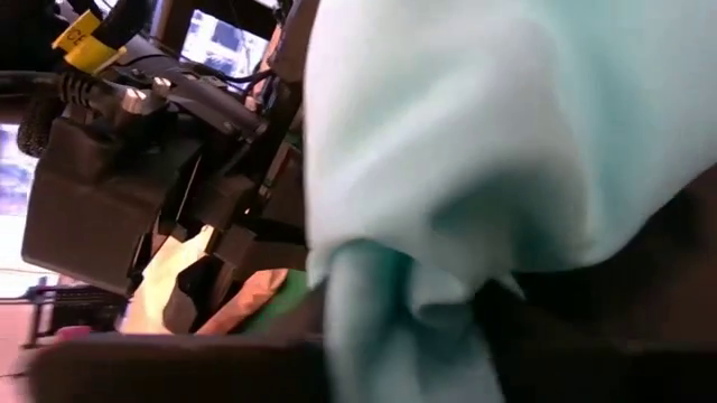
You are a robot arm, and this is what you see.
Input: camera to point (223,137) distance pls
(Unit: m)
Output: 0.140 metres
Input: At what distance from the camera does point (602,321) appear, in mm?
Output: 174 millimetres
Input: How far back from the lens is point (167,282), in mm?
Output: 494 millimetres
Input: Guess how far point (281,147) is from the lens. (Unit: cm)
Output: 15.3 centimetres
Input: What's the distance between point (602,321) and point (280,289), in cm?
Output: 34.9 centimetres
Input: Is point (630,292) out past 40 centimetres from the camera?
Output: no
